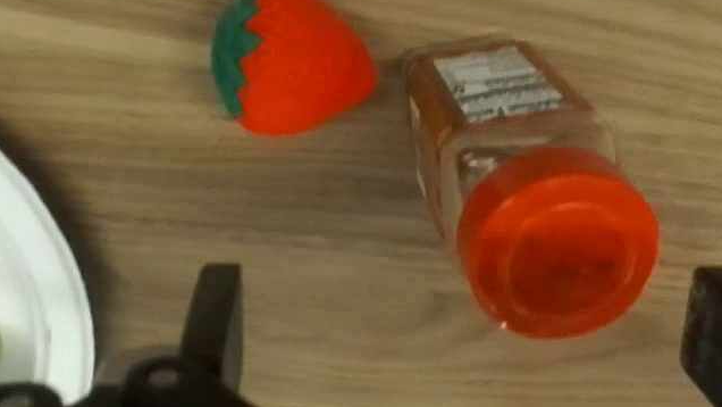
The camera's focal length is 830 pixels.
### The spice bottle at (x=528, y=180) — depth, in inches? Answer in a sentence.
In camera coordinates, the spice bottle at (x=528, y=180) has a depth of 7 inches.

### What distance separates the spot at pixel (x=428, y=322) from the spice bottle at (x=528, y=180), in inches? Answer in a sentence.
Taking depth into account, the spot at pixel (x=428, y=322) and the spice bottle at (x=528, y=180) are 6 inches apart.

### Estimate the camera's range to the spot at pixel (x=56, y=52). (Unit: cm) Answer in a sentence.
The distance from the camera to the spot at pixel (x=56, y=52) is 27 centimeters.

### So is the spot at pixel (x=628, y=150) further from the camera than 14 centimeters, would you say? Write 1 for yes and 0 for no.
1

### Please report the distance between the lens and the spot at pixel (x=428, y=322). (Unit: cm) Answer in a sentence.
In this image, the depth of the spot at pixel (x=428, y=322) is roughly 33 centimeters.

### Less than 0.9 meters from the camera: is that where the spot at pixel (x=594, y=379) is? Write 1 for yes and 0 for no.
1

